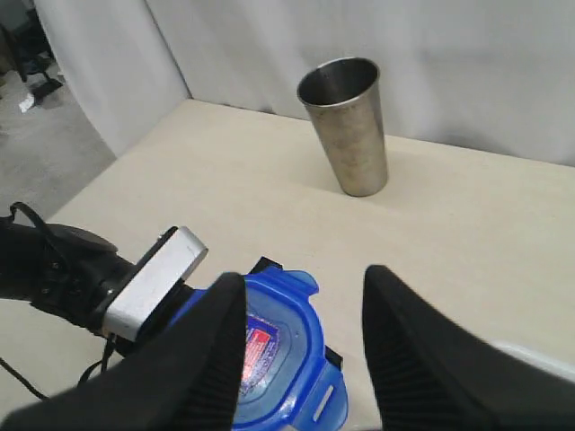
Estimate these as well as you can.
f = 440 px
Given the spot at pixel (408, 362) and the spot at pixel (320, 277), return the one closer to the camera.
The spot at pixel (408, 362)
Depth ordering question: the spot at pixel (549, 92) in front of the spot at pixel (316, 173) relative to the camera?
Yep
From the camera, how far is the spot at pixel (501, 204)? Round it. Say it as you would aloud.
Forty-eight centimetres
